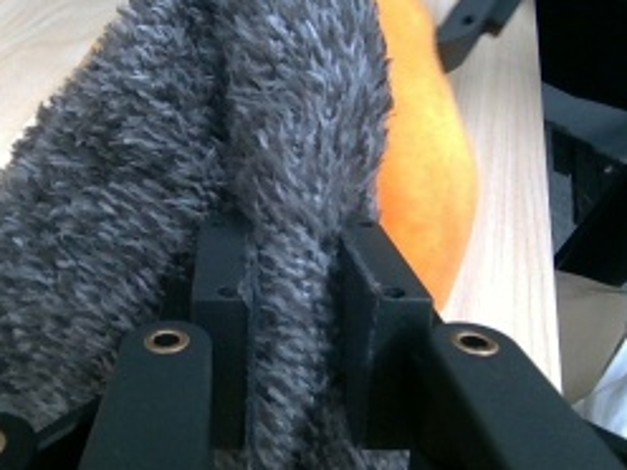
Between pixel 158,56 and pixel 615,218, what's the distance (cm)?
49.0 centimetres

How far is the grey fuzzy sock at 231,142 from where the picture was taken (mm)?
90 millimetres

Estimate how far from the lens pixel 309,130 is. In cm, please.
8.8 centimetres

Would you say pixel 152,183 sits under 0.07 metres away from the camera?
No

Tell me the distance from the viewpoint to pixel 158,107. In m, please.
0.089 metres

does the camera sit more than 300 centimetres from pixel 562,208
No

